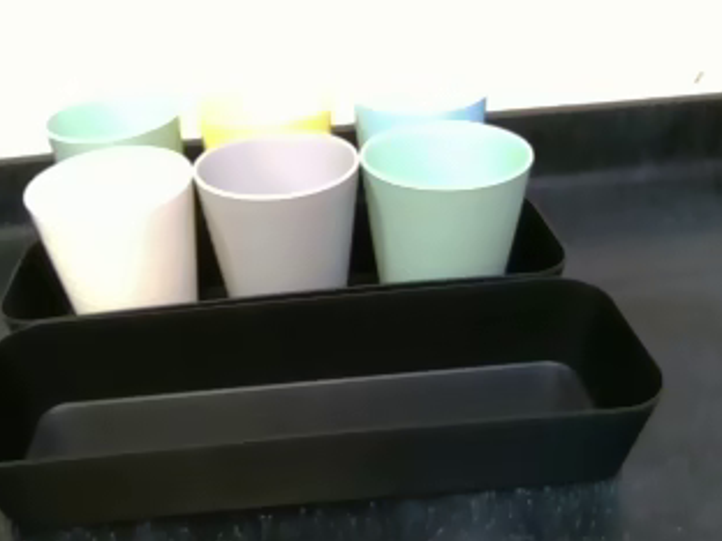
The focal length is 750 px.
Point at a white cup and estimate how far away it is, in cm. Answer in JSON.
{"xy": [140, 179], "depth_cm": 36.1}
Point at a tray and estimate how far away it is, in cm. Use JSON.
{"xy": [241, 403], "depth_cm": 34.6}
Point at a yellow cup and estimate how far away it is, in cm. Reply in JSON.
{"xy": [253, 114], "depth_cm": 42.9}
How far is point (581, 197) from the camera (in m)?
0.486
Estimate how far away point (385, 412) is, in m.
0.334
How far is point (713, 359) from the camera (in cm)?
34.8
